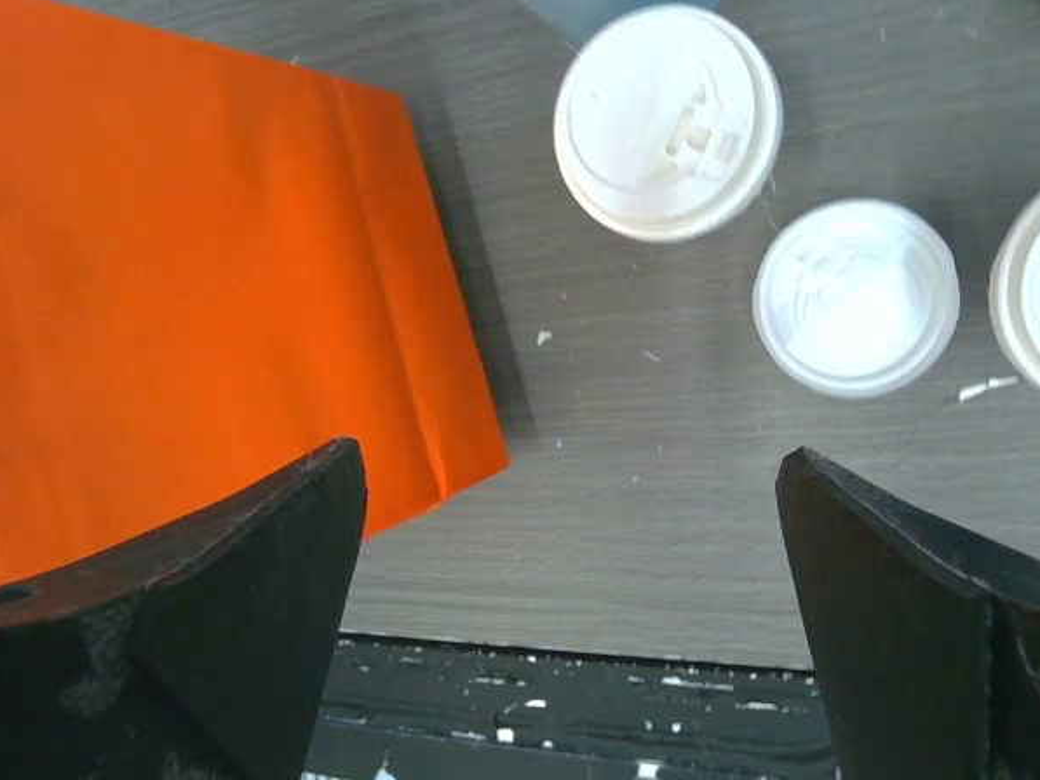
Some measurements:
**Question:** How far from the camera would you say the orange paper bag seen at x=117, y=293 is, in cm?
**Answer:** I'd say 27.6 cm.

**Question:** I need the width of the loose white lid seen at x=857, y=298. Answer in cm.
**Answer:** Around 9.3 cm, I'd say.

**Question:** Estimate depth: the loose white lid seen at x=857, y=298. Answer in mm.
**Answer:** The depth is 361 mm.

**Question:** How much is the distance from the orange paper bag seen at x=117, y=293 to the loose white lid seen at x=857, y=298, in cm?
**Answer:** 31.5 cm or so.

